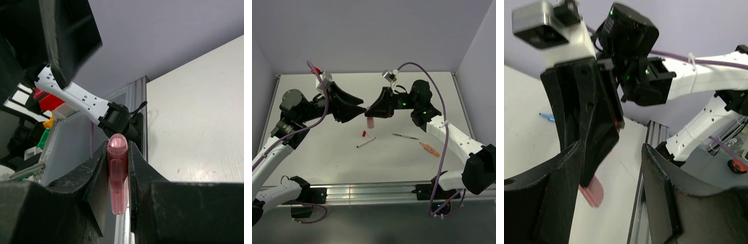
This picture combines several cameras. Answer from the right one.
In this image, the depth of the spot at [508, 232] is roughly 2 inches.
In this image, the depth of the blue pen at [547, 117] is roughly 27 inches.
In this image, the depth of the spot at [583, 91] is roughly 8 inches.
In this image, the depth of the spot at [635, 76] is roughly 12 inches.
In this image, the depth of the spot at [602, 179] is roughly 23 inches.
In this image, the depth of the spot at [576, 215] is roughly 19 inches.
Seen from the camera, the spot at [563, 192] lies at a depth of 4 inches.
